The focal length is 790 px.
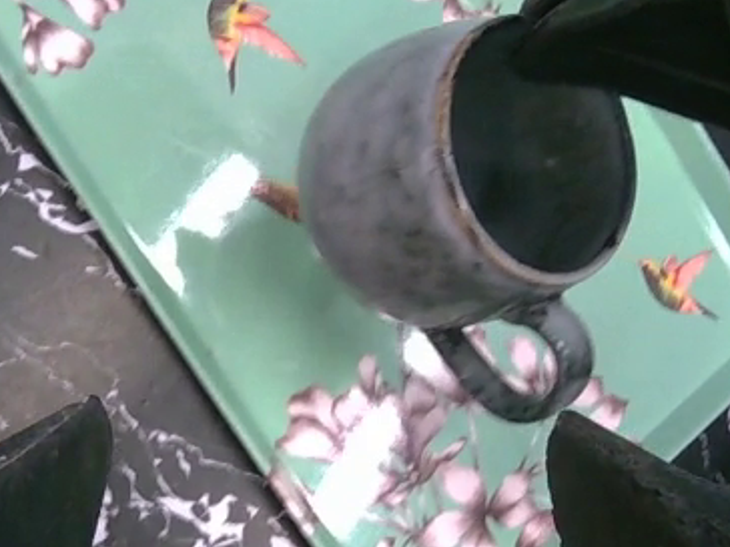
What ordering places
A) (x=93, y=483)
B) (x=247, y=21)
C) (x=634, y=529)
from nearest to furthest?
(x=634, y=529) < (x=93, y=483) < (x=247, y=21)

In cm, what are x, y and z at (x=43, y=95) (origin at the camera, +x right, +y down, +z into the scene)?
(-13.9, -7.7, 33.7)

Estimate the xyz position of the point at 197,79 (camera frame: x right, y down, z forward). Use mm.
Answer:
(-77, -89, 363)

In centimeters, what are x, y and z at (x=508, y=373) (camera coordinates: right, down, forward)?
(7.1, 5.0, 39.2)

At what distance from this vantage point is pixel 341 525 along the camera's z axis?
1.141 feet

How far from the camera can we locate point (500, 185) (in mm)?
280

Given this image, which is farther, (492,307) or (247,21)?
(247,21)

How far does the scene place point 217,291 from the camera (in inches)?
13.67

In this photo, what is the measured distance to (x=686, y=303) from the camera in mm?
441

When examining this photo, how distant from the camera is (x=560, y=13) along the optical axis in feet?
0.72

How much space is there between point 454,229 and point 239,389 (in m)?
0.16

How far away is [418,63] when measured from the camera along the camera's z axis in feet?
0.74

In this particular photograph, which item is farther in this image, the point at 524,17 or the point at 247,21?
the point at 247,21

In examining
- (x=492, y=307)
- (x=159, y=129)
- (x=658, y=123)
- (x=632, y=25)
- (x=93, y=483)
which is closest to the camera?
(x=93, y=483)

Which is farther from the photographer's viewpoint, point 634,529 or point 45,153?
point 45,153

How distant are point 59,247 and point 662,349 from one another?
0.31m

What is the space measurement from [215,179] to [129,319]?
0.07 meters

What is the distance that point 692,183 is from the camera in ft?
1.50

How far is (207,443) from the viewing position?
338mm

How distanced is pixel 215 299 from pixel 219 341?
1.9 cm

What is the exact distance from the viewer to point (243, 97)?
0.37 meters

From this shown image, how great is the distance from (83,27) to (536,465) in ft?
0.97
